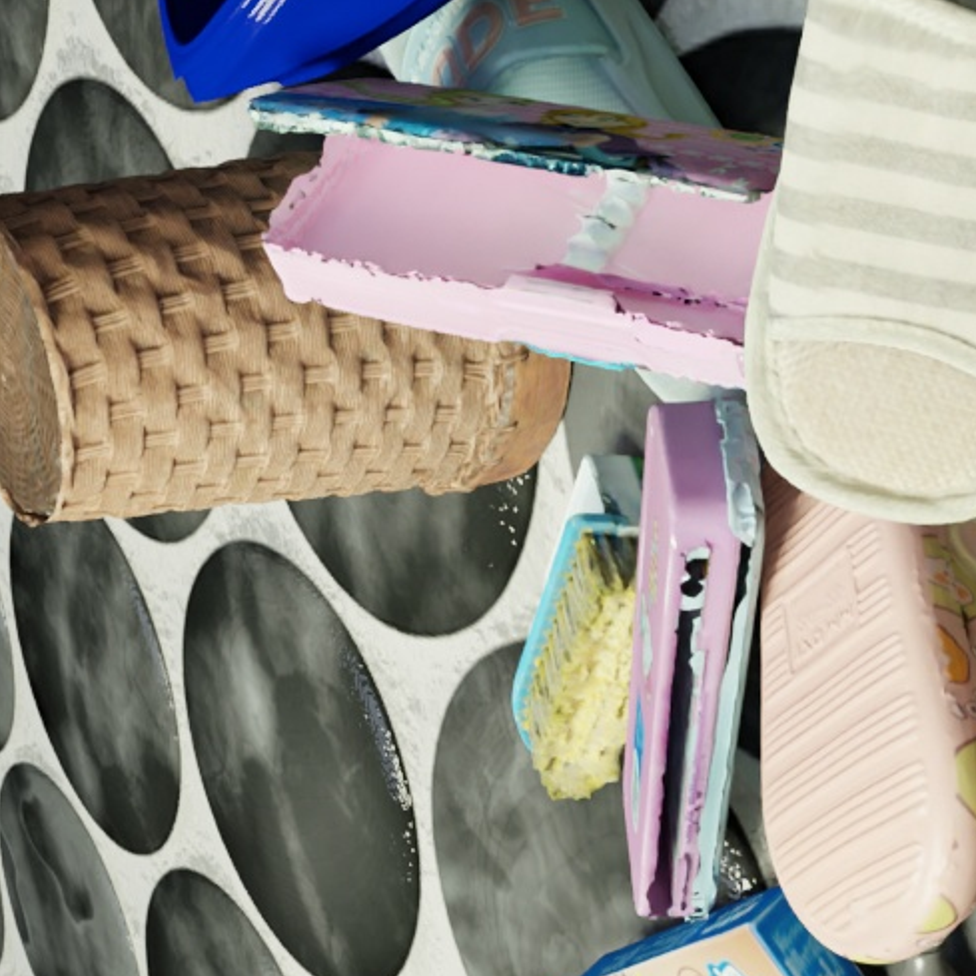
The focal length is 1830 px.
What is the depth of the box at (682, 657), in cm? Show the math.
Edges: (709, 399), (676, 918)
Real size: about 18.7 cm
Apparent size = sqrt((709 - 676)^2 + (918 - 399)^2) = 520 px
Distance = focal length * real size / apparent size = 1830 * 18.7 / 520 = 65.8 cm
